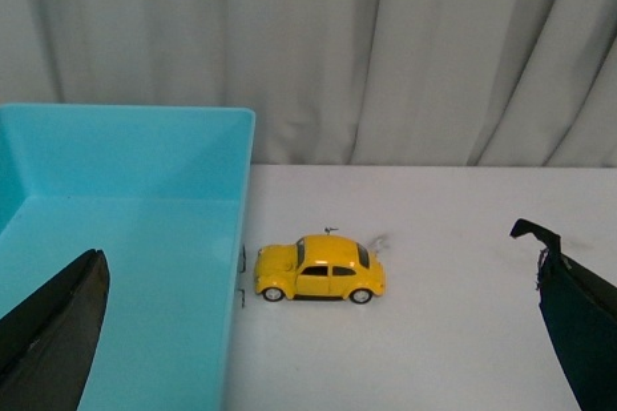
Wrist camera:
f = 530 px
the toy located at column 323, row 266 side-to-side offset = Right by 3.7 cm
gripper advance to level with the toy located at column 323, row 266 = 23.1 cm
